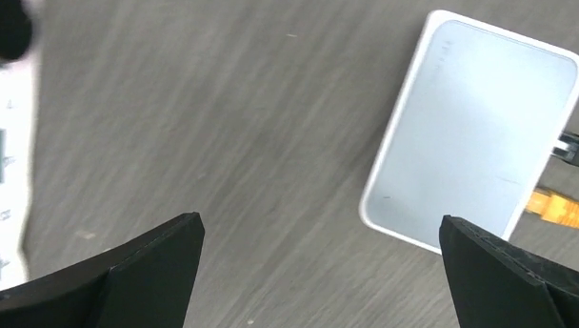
> Give me the range from the camera to the surface at [332, 71]. (in m) Round it. Reply in plain English.
The camera sees the surface at [332, 71] at a depth of 0.21 m.
> I'd like to know the distance between the surface at [52, 32] and the surface at [420, 121]. (in m) Round it. Reply in plain English.
The straight-line distance between the surface at [52, 32] and the surface at [420, 121] is 0.21 m.
> If I'm looking through this camera, how far away is the surface at [33, 11], in m? Round it. Reply in plain English.
The distance between the camera and the surface at [33, 11] comes out to 0.24 m.
> The surface at [404, 326]: more than 0.1 m from the lens or not?
Yes
> Compute the norm of the vector from the surface at [220, 105] to the surface at [404, 326]. (in m) Round it. Reply in plain English.
The 3D distance between the surface at [220, 105] and the surface at [404, 326] comes to 0.16 m.
